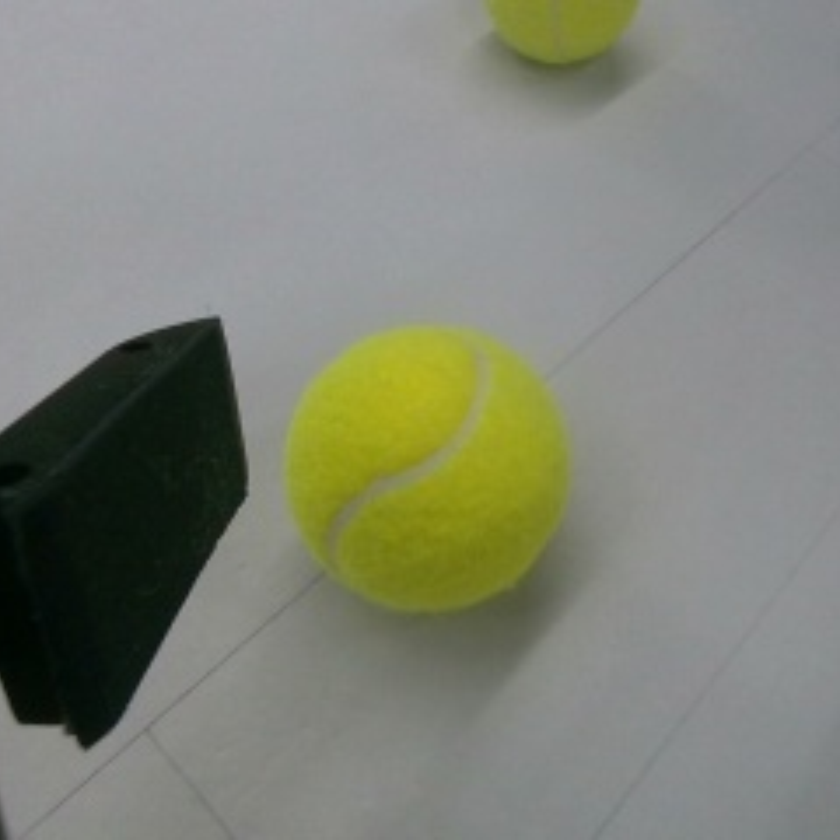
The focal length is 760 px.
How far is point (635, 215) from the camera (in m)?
0.282
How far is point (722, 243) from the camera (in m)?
0.279
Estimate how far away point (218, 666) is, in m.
0.184
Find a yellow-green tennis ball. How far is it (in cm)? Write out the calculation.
Location: (425, 442)
Opposite edges: (327, 568), (527, 368)
Size in pixels = sqrt((527 - 327)**2 + (568 - 368)**2) = 283 px
True size ~ 6.2 cm
Distance from the camera = focal length * true size / size in pixels = 760 * 6.2 / 283 = 16.7 cm
